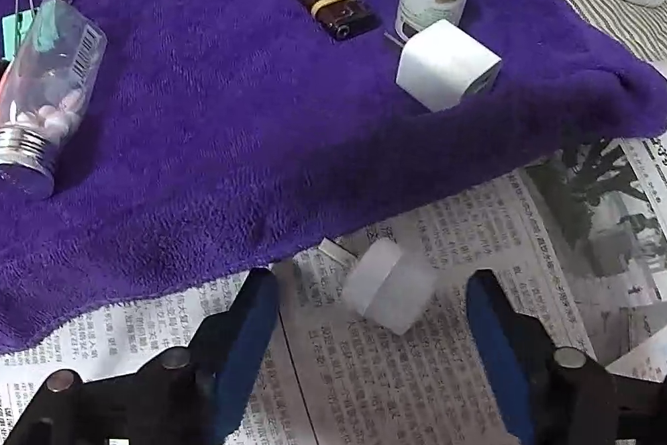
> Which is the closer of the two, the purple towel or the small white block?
The small white block
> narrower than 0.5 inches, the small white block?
Nope
